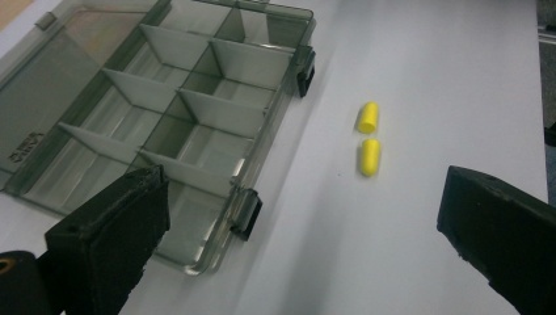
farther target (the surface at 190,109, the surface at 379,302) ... the surface at 190,109
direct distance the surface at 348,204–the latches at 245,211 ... 71 mm
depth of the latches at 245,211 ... 162 mm
